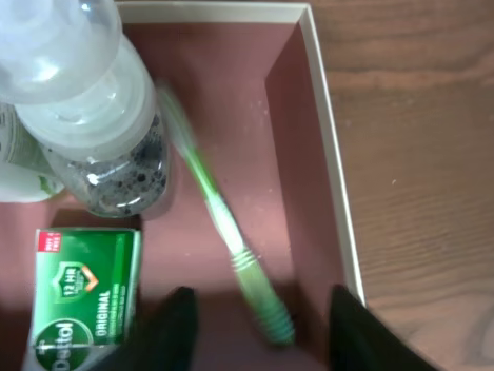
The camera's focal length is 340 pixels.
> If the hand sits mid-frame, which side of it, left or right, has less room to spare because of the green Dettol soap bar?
left
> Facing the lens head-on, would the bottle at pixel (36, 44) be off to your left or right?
right
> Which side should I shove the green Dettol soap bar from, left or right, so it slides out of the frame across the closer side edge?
right
